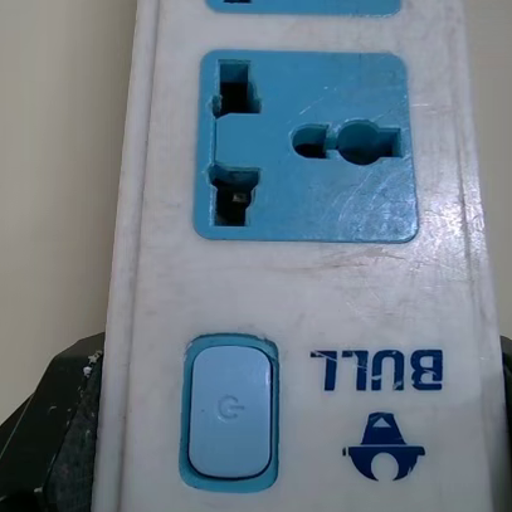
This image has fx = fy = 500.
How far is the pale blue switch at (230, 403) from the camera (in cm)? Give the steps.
Physical size ≈ 1.8 cm
Edges: (229, 478), (231, 346)
Size in pixels = √((231 − 229)² + (478 − 346)²) = 132 px
Depth = focal length × physical size / size in pixels = 500 × 1.8 / 132 = 6.8 cm
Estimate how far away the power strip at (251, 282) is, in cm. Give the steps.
Physical size ≈ 5.7 cm
Edges: (112, 282), (489, 282)
Size in pixels = 489 − 112 = 377 px
Depth = focal length × physical size / size in pixels = 500 × 5.7 / 377 = 7.6 cm
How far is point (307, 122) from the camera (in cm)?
8.0
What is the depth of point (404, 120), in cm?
8.1
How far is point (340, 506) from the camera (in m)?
0.067
